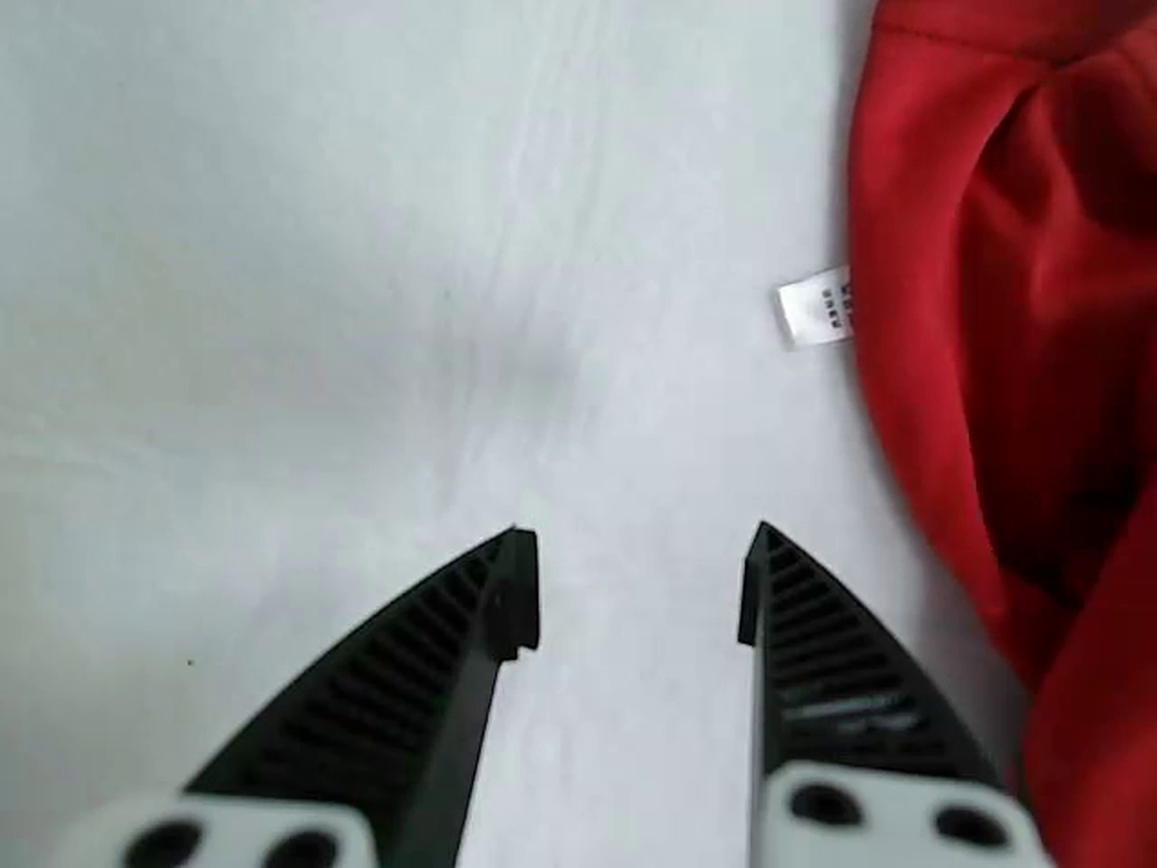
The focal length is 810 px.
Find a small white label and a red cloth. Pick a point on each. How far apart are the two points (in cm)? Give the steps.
Small white label: pixel (818, 308), depth ≈ 18.5 cm
Red cloth: pixel (1013, 272), depth ≈ 18.0 cm
Gap in the image plane ≈ 4.2 cm
Depth gap = 18.5 - 18.0 = 0.5 cm
Distance = √(gap in the image plane² + depth gap²) = √(4.2² + 0.5²) = 4.2 cm
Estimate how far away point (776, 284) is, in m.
0.18
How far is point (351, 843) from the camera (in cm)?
7.0
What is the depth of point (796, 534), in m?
0.18
